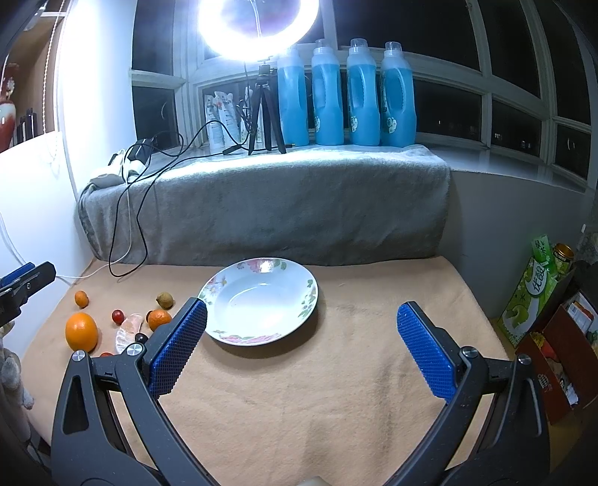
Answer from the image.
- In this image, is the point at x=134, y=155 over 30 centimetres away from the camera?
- Yes
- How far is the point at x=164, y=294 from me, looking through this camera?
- 33.1 centimetres
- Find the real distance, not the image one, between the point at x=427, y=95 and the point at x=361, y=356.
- 118.1 centimetres
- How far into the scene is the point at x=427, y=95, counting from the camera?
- 86.0 centimetres
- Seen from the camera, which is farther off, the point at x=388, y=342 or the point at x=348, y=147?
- The point at x=348, y=147
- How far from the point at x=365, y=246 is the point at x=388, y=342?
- 18.0 centimetres
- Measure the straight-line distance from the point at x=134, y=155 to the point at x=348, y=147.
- 51.5 centimetres
